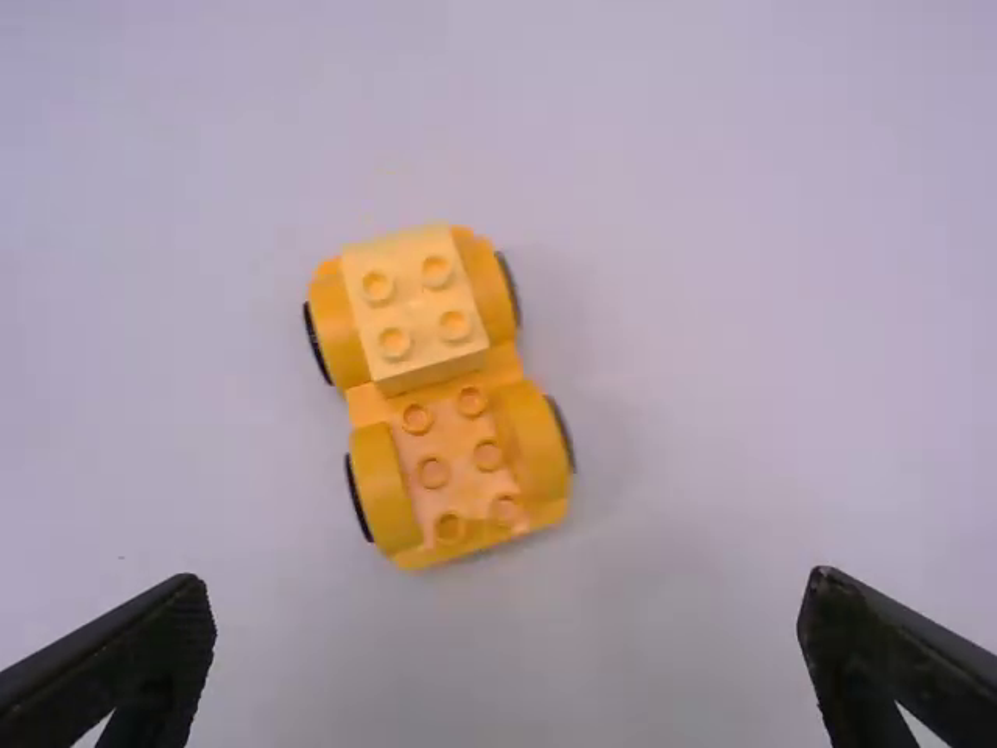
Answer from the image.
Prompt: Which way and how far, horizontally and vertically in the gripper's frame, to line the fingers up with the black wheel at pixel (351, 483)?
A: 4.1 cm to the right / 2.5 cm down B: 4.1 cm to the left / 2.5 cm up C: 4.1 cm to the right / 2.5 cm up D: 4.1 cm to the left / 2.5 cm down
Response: D

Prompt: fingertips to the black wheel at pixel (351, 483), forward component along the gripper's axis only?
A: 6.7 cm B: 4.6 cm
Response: A

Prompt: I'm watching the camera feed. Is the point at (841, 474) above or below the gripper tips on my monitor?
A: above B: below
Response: A

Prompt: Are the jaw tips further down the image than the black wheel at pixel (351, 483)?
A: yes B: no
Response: A

